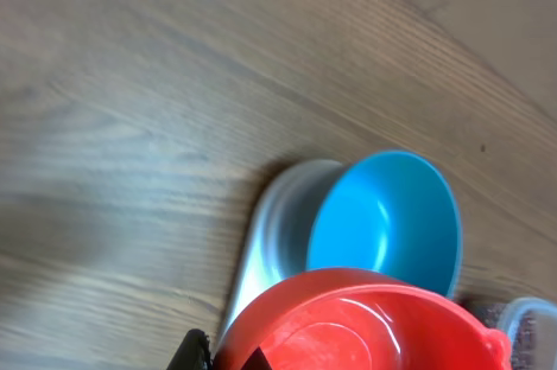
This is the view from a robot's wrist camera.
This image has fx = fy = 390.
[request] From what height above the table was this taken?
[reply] The lens's height over the table is 317 mm.
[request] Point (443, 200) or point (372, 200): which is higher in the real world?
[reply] The one that's higher is point (443, 200).
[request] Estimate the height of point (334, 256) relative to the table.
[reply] Point (334, 256) is 41 mm above the table.
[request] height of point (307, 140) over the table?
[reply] Point (307, 140) is 0 mm above the table.
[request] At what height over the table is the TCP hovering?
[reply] The fingertips are 233 mm off the table.
